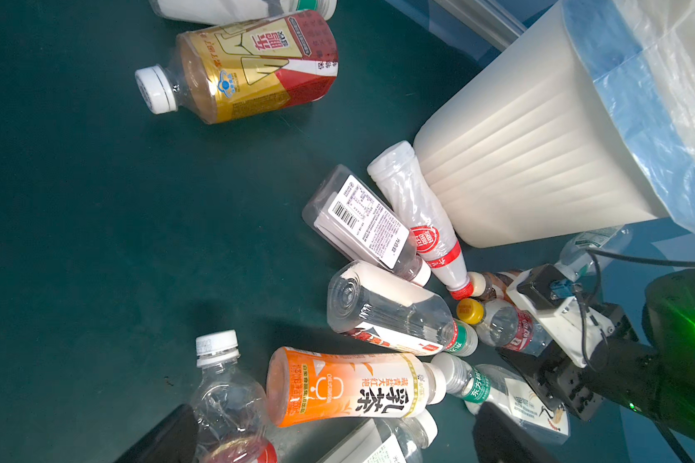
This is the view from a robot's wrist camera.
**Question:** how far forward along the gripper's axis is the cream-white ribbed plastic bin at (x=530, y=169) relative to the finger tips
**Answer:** About 23.1 centimeters, forward only.

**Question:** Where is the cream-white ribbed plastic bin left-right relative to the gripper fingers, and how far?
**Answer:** Roughly 20.8 centimeters right.

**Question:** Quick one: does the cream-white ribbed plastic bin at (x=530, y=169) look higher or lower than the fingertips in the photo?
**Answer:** The cream-white ribbed plastic bin at (x=530, y=169) is higher in the photo.

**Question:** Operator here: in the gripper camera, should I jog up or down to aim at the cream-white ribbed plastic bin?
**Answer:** Move up in the image.

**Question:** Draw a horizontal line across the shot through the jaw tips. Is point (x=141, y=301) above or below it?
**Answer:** In the shot, point (x=141, y=301) is above the jaw tips.

